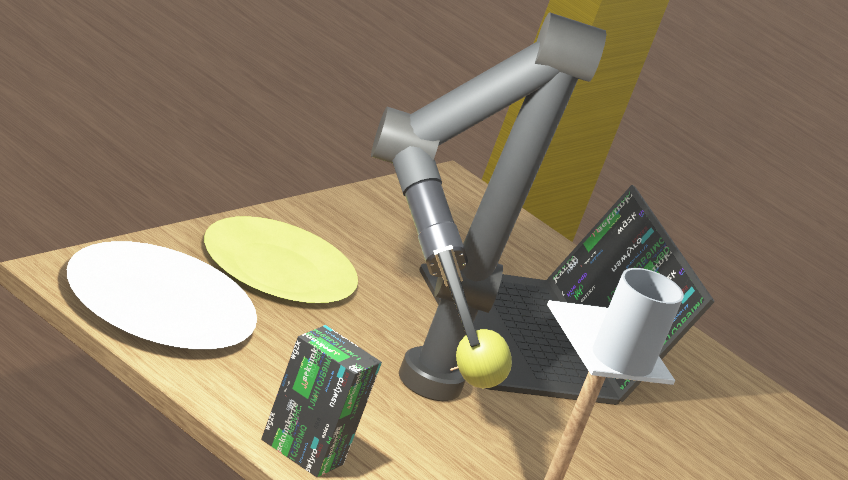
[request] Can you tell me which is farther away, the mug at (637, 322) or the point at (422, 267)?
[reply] The point at (422, 267) is farther.
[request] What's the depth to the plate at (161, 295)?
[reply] It's 3.93 metres away.
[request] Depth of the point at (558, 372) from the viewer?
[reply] Close to 4.09 metres.
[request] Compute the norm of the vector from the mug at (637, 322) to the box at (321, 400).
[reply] Roughly 0.43 metres in a straight line.
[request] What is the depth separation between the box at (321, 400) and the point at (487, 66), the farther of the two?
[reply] Approximately 3.24 metres.
